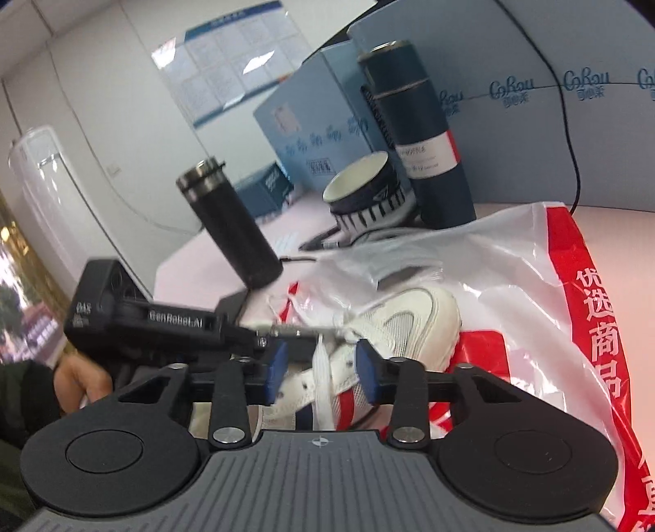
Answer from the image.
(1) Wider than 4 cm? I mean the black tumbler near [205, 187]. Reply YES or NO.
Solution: YES
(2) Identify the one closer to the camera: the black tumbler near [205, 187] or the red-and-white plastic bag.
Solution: the red-and-white plastic bag
